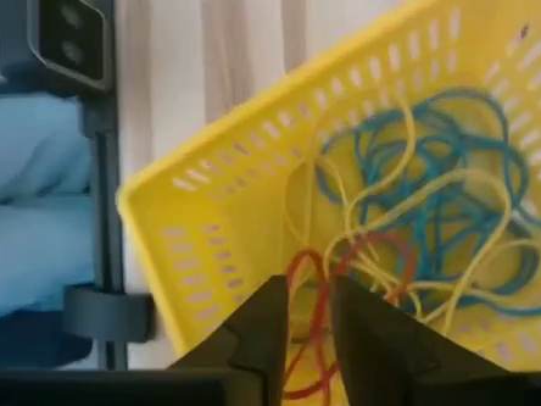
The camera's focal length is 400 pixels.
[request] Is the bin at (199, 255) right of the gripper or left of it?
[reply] The bin at (199, 255) lies to the gripper's left.
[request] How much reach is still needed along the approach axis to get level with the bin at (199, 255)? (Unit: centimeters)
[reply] Ignoring sideways offset, the bin at (199, 255) is ahead of the fingertips along the approach axis by 5.7 centimeters.
